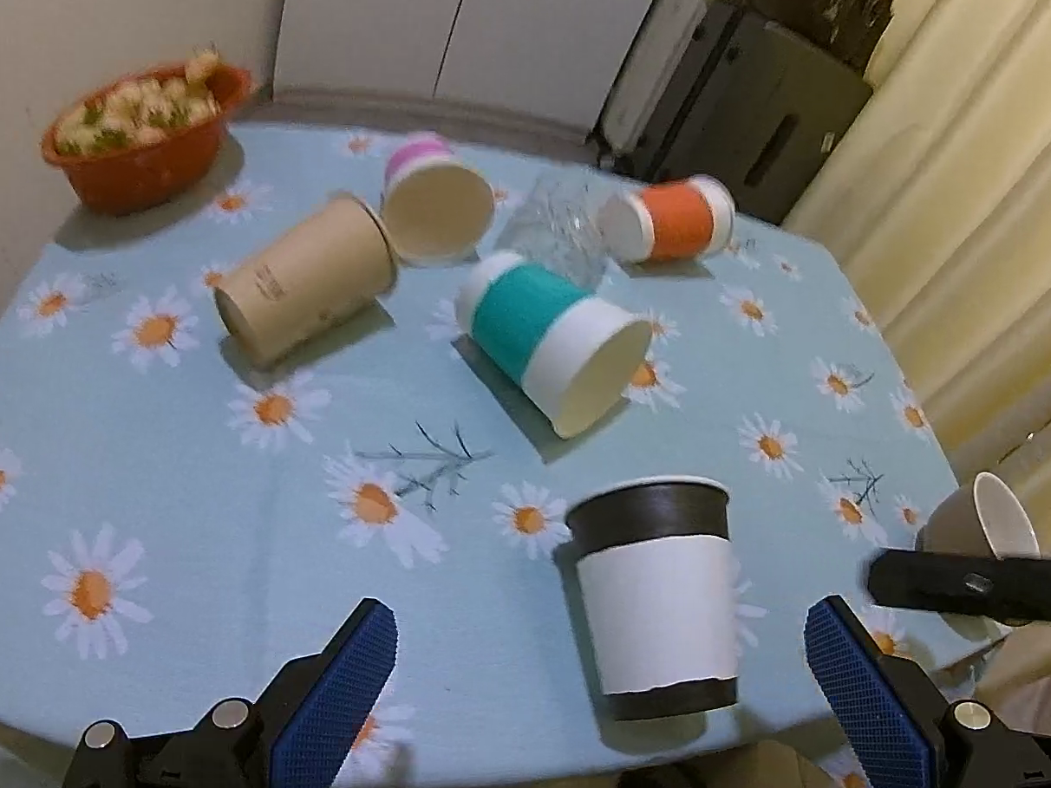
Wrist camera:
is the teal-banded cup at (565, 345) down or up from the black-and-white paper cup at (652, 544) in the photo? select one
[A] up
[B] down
[A]

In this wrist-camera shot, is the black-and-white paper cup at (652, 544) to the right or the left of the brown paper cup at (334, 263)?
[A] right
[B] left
[A]

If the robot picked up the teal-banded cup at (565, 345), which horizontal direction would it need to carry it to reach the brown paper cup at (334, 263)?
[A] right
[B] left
[B]

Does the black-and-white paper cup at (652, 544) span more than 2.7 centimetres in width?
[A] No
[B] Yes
[B]

